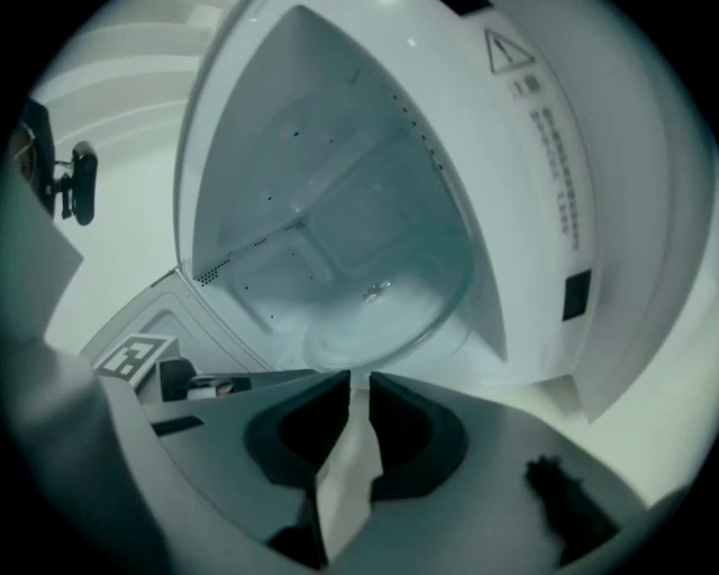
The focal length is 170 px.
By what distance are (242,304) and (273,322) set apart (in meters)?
0.061

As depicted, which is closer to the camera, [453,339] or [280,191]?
[453,339]

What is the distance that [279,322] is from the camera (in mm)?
274

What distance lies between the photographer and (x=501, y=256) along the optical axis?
46mm

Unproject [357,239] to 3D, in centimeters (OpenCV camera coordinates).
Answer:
(-0.6, -10.0, 35.8)

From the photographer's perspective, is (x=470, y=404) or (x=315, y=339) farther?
(x=315, y=339)

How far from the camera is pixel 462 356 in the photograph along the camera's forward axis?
0.096 metres

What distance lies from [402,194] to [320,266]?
23.0 cm

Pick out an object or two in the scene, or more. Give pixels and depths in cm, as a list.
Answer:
- plate (371, 315): 22.2 cm

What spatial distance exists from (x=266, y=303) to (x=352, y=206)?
243mm

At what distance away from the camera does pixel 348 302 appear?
293 mm

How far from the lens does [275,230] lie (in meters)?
0.299

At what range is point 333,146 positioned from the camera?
0.601 ft

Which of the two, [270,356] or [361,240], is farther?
[361,240]

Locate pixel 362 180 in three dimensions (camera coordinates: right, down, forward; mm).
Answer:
(3, -193, 279)

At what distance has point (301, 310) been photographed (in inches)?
12.42

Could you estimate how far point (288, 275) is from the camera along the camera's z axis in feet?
1.058

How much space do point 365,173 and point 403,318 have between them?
0.256m
